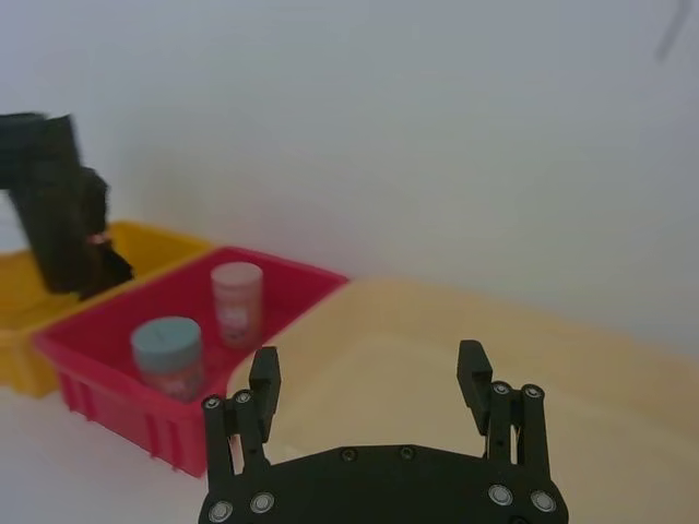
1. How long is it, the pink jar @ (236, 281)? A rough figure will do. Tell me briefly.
Somewhere around 9 cm.
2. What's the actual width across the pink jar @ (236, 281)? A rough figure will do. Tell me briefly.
My estimate is 4 cm.
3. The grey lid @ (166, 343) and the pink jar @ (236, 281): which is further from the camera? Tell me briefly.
The pink jar is the more distant one.
